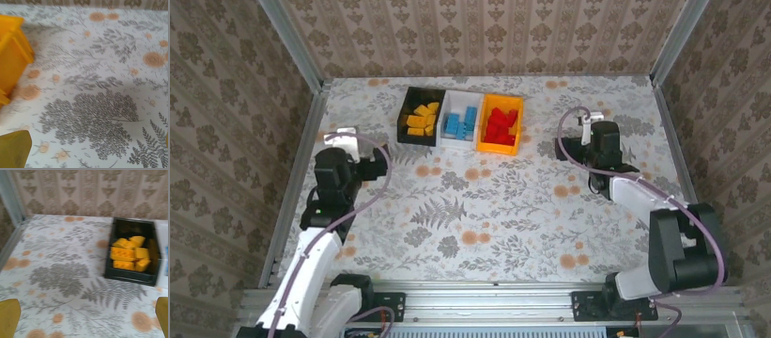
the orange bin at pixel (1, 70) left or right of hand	Left
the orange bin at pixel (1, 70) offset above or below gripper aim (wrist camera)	Up by 0.2 inches
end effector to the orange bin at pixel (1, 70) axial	4.9 inches
